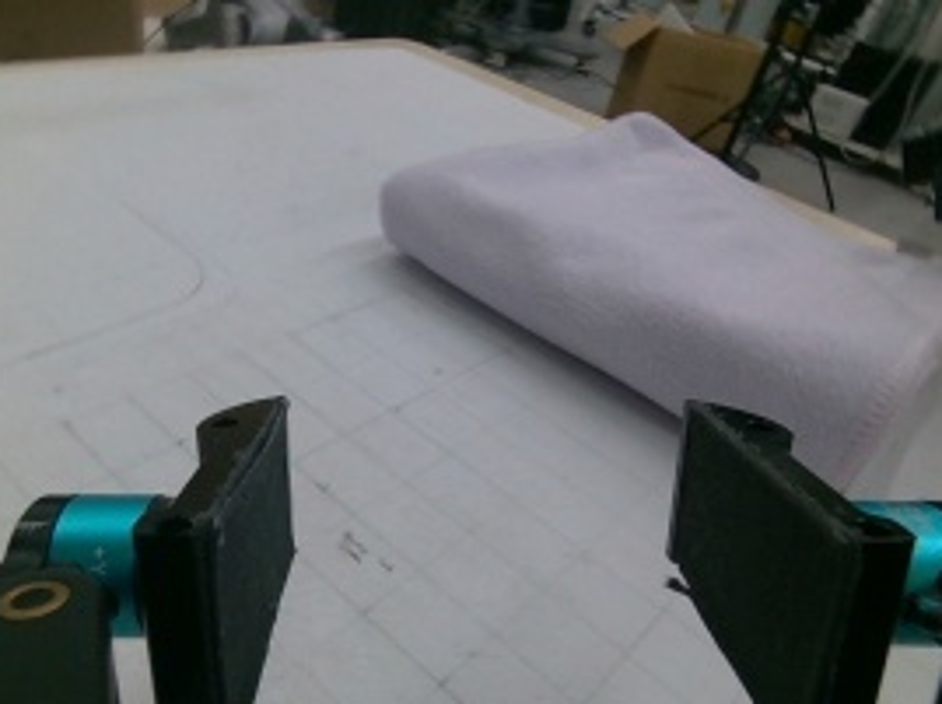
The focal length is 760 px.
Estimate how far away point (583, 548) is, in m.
0.20
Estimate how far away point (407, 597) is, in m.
0.18
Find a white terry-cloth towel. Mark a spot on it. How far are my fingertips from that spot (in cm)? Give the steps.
Where the fingertips would meet: at (475, 470), depth ≈ 11.4 cm
White terry-cloth towel: at (604, 232), depth ≈ 26.9 cm
Forward = object depth − fingertip depth = 26.9 − 11.4 = 15.5 cm
Right of the fingertips ≈ 5.9 cm
Down from the fingertips ≈ -7.4 cm
Distance = √(forward² + right² + down²) = √(15.5² + 5.9² + (-7.4)²) = 18.2 cm
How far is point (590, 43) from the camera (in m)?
3.54
